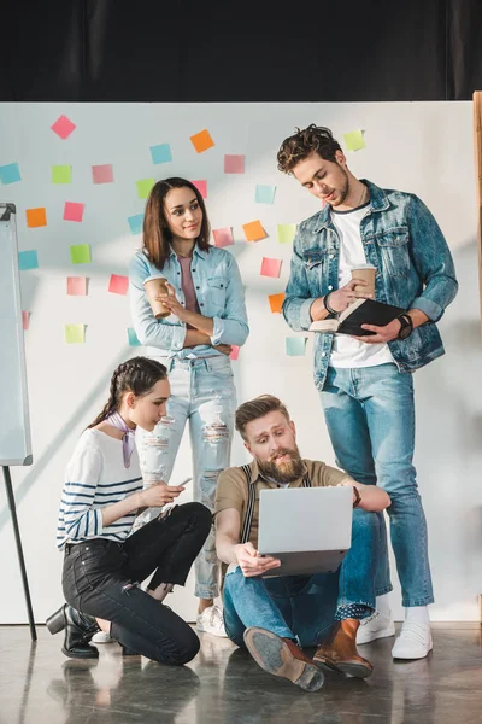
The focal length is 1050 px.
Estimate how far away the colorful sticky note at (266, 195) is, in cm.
405.1
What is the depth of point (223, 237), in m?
4.05
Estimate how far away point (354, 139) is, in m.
4.04
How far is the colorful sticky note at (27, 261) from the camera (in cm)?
406.6
